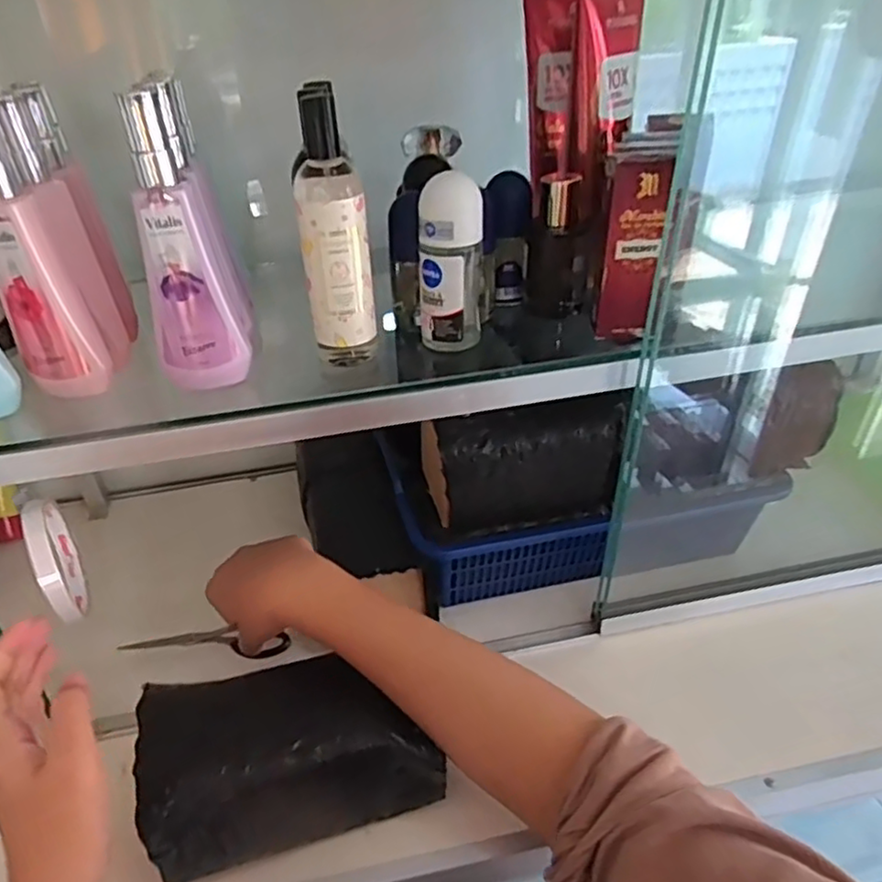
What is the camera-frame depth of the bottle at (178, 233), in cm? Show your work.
Edge pixels: (162, 77), (213, 390)
Real size across the line of sight ~ 18.3 cm
Size in the image = sqrt((213 - 162)**2 + (390 - 77)**2) = 317 px
Focal length ~ 660 px
Depth = focal length * real size / size in the image = 660 * 18.3 / 317 = 38.1 cm
